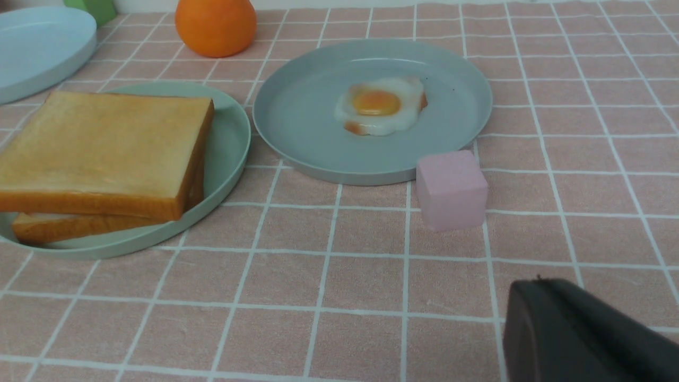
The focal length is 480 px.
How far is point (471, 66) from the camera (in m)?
0.399
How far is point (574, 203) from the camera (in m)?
0.308
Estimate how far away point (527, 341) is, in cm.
8.9
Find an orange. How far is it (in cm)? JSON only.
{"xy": [215, 23], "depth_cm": 44.6}
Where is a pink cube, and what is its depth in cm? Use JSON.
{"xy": [451, 190], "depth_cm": 27.8}
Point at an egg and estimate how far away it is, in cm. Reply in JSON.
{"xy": [380, 106], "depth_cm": 38.5}
